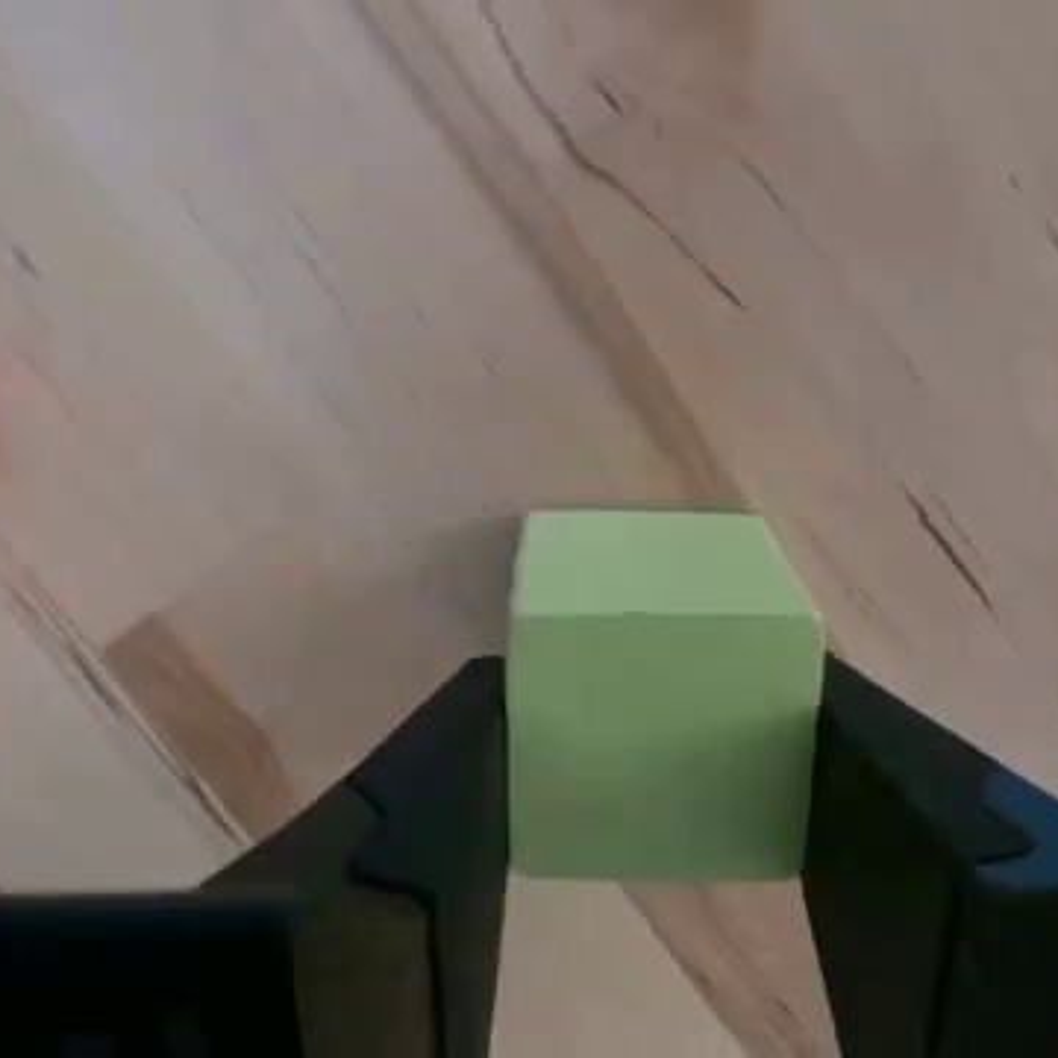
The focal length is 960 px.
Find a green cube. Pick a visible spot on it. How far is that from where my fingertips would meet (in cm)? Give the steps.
Where the fingertips would meet: at (639, 694), depth ≈ 10.9 cm
Green cube: at (662, 615), depth ≈ 8.9 cm
Ahead = object depth - fingertip depth = 8.9 - 10.9 = -2.0 cm
Right of the fingertips ≈ 0.0 cm
Down from the fingertips ≈ -1.1 cm
Total distance = √(ahead² + right² + down²) = √((-2.0)² + 0.0² + (-1.1)²) = 2.3 cm
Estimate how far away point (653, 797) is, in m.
0.093
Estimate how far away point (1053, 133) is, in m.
0.099
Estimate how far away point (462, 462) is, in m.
0.119
